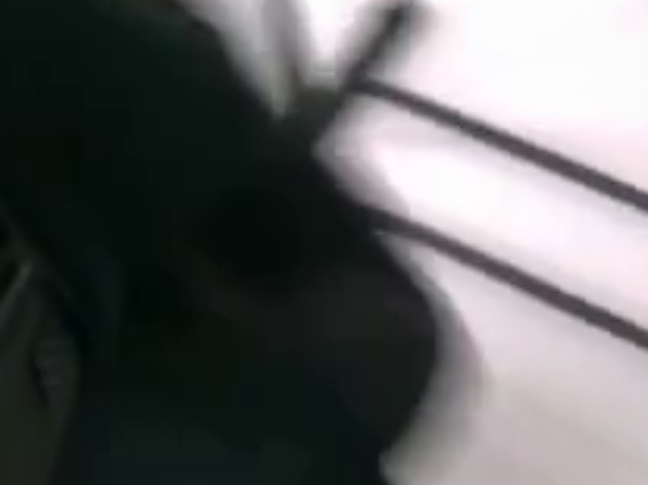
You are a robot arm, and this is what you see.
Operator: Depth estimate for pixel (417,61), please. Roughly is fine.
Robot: 118 cm
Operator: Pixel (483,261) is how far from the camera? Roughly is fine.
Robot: 105 cm
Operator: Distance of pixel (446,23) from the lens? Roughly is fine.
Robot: 119 cm
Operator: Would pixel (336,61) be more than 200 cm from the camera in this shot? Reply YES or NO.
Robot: NO
